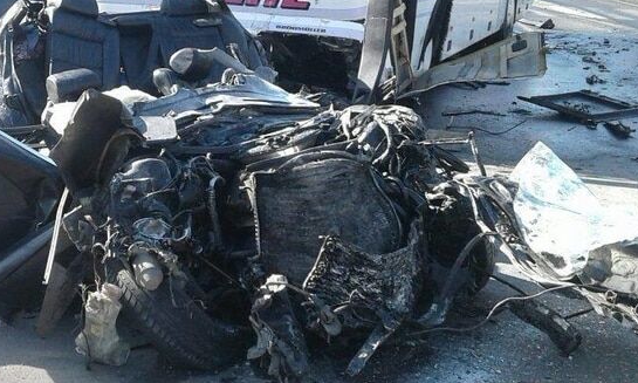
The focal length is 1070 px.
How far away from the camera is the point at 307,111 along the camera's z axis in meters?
5.31

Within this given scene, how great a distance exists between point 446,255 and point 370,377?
0.82 meters

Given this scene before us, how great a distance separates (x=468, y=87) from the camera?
43.4 feet

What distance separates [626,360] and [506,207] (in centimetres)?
83

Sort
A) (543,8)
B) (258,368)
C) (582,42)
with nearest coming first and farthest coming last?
(258,368), (582,42), (543,8)

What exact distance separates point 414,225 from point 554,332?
76 cm

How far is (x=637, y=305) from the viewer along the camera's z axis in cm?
457

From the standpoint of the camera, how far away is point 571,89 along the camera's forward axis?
1279 centimetres

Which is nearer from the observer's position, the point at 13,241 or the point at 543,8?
the point at 13,241

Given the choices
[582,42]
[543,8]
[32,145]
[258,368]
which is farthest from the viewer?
[543,8]

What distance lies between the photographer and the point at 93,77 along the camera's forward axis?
5859mm

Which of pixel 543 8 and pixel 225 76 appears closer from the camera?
pixel 225 76

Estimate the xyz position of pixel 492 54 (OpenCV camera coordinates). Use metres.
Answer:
(1.55, -1.23, 9.82)

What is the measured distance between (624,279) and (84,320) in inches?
89.6

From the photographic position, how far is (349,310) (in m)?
4.41

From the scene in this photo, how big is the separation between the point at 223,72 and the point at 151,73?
0.73 meters

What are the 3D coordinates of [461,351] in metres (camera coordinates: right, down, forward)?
(0.63, 0.71, 4.81)

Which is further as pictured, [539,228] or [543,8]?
[543,8]

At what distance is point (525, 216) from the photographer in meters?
4.89

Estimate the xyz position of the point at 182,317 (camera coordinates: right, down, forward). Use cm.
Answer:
(-54, 50, 423)

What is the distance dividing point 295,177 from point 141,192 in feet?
2.11

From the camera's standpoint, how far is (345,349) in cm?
461

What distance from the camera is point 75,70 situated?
19.5 feet
